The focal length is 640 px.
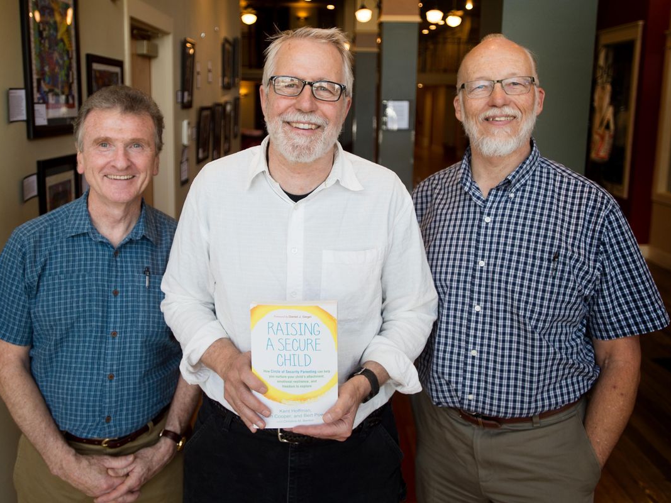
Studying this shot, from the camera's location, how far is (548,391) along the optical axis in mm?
1776

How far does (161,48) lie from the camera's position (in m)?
4.82

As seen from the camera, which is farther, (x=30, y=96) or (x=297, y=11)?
(x=297, y=11)

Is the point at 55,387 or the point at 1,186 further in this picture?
the point at 1,186

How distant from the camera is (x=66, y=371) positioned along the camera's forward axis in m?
1.70

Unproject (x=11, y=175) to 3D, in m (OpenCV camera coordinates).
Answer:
(-1.15, -0.27, 2.23)

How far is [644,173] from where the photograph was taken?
7.94 meters

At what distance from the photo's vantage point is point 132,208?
1774mm

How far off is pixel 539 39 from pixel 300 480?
319cm

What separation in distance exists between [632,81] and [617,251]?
7148 mm

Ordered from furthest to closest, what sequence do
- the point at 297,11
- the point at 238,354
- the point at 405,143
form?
the point at 297,11
the point at 405,143
the point at 238,354

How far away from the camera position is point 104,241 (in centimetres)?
173

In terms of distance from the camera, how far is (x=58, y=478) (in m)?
1.74

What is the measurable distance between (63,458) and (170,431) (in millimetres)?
288

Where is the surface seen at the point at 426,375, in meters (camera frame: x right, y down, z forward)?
(0.27, 0.36, 1.87)

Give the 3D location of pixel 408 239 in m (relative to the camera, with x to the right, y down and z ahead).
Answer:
(0.19, -0.03, 1.65)

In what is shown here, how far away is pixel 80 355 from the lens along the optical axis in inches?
66.9

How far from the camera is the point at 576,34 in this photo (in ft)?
12.6

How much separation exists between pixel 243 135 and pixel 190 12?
6575mm

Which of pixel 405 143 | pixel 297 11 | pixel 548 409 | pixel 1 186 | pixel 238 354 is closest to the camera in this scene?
pixel 238 354

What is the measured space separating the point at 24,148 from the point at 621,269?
2065 millimetres

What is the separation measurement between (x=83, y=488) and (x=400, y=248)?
3.47ft
